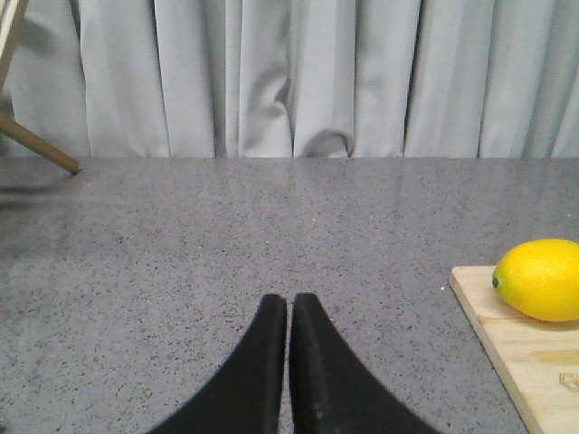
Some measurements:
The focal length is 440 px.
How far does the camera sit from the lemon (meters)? 0.344 m
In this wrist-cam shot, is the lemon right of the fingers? yes
